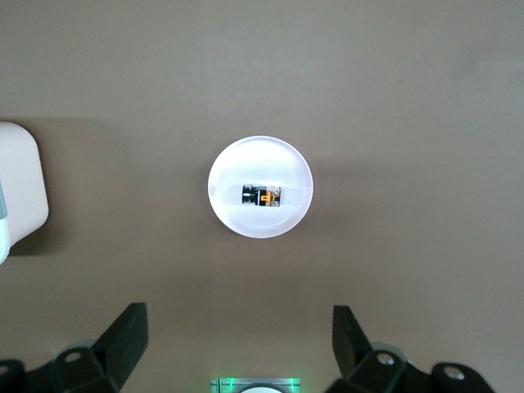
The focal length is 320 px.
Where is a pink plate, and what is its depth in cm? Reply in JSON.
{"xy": [225, 209], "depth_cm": 58.4}
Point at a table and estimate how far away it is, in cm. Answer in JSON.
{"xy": [409, 98], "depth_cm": 53.5}
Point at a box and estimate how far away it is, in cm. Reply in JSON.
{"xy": [20, 188], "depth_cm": 49.2}
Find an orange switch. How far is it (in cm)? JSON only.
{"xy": [262, 196], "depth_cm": 54.6}
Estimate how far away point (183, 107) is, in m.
0.54
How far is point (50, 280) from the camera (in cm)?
63.1
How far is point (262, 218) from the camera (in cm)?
58.9
